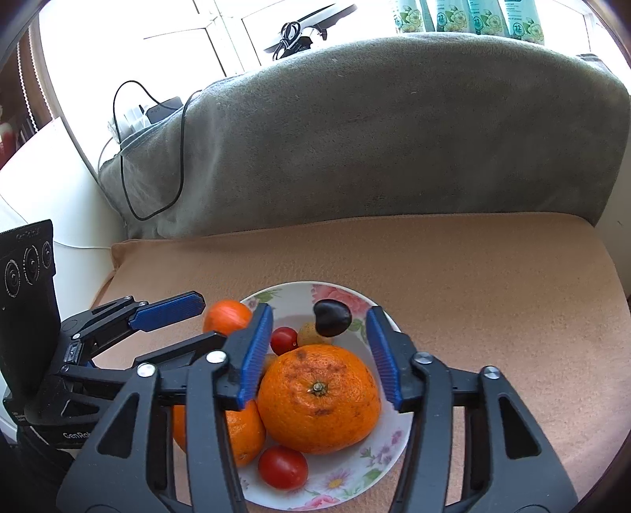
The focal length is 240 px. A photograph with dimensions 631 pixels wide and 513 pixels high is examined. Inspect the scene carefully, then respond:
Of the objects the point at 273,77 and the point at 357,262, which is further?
the point at 357,262

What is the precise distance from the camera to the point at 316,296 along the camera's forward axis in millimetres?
194

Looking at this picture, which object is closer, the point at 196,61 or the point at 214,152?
the point at 214,152

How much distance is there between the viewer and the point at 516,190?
175 millimetres

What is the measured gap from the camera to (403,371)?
0.071 meters

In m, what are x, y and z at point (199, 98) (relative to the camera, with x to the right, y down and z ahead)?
(-0.126, -0.161, 0.202)

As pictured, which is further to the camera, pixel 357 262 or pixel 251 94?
pixel 357 262

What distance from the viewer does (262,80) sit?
16.7 cm

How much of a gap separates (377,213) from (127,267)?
499mm

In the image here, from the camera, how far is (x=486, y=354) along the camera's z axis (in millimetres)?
135

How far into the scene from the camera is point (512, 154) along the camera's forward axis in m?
0.152

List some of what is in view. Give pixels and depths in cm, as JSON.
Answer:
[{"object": "plate", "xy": [379, 446], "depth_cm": 10.5}]

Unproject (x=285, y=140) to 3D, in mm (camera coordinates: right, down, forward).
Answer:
(-27, -95, 197)

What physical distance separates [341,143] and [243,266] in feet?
0.595

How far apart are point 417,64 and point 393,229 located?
15.8 cm

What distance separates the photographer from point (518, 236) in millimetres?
180

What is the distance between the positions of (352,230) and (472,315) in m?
0.147

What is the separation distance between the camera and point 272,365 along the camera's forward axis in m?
0.136
